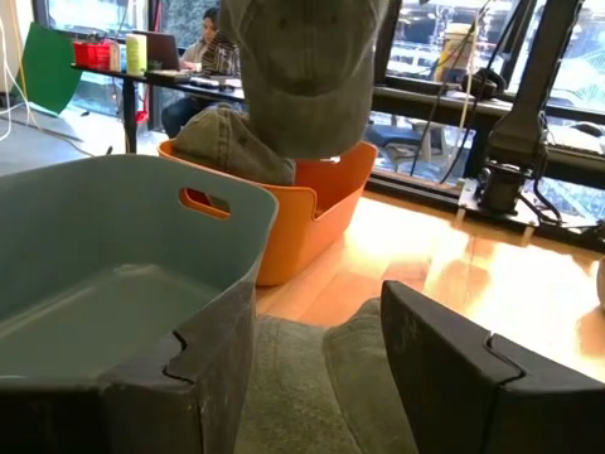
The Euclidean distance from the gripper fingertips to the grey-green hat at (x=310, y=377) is 15 cm.
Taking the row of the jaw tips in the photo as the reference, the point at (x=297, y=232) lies above it.
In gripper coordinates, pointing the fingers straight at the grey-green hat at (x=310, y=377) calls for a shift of 1 cm to the right and 11 cm down.
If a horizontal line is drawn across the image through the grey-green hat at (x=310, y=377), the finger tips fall above it.
